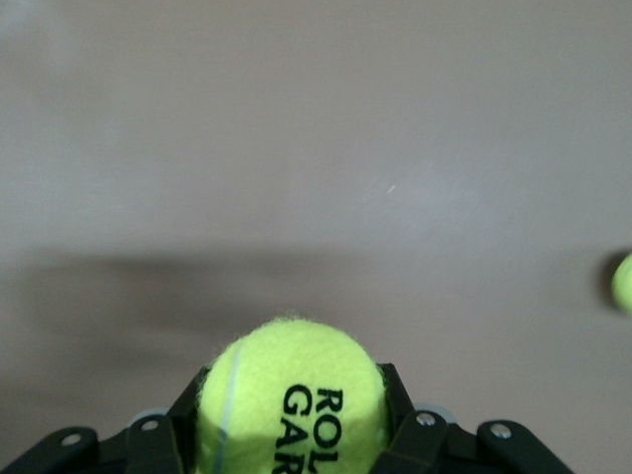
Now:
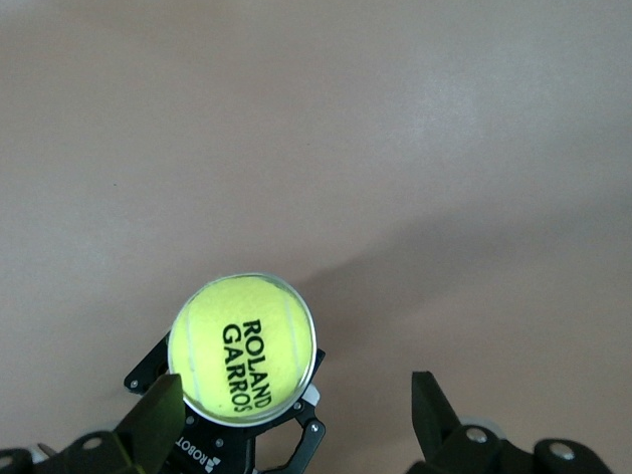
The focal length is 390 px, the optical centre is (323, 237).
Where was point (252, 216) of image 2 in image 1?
[63, 275]
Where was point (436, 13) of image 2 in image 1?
[273, 170]
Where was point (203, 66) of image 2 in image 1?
[71, 137]
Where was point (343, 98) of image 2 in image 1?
[171, 209]
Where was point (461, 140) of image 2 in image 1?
[256, 284]
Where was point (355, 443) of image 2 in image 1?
out of view
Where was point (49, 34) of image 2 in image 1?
out of view
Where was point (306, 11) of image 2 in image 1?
[169, 126]
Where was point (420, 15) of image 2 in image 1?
[259, 166]
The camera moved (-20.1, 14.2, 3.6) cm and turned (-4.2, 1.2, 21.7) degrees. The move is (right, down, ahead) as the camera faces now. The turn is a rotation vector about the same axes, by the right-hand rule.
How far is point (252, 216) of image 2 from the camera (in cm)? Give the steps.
Match in image 1: (63, 275)
Lens distortion: small
Corrected for the turn = (63, 275) rotated by (4.2, -1.2, -21.7) degrees = (82, 342)
Parallax in x = 82 - 252 = -170 px
Pixels from centre = 82 - 323 = -241 px
Depth = (focal length * move right - pixels from centre * move ahead) / parallax = (390 * (-20.1) - (-241) * 3.6) / (-170) = (-7839 - (-867.6)) / (-170) = -6971.4 / (-170) = 41.0 cm
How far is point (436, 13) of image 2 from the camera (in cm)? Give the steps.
Match in image 1: (273, 170)
Lens distortion: small
Corrected for the turn = (273, 170) rotated by (4.2, -1.2, -21.7) degrees = (237, 166)
Parallax in x = 237 - 436 = -199 px
Pixels from centre = 237 - 323 = -86 px
Depth = (focal length * move right - pixels from centre * move ahead) / parallax = (390 * (-20.1) - (-86) * 3.6) / (-199) = (-7839 - (-309.6)) / (-199) = -7529.4 / (-199) = 37.8 cm
